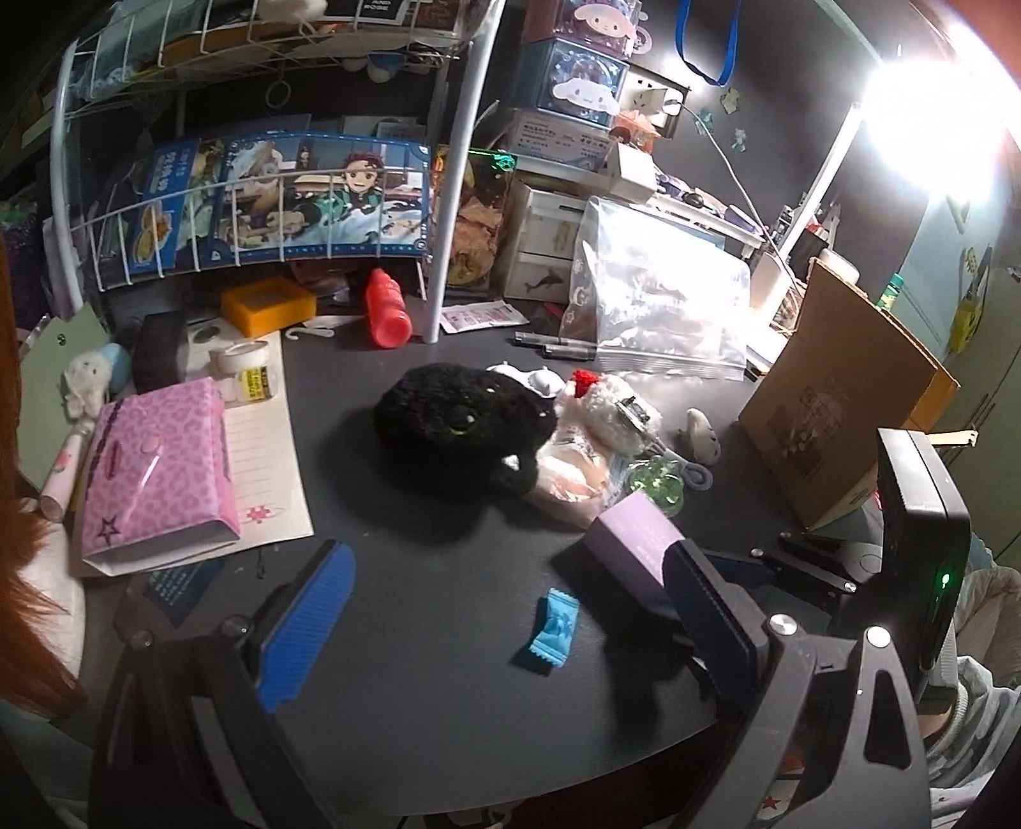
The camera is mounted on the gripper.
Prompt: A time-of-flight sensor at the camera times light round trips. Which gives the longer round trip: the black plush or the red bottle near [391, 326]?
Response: the red bottle

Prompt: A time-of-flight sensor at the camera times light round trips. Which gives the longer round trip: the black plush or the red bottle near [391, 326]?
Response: the red bottle

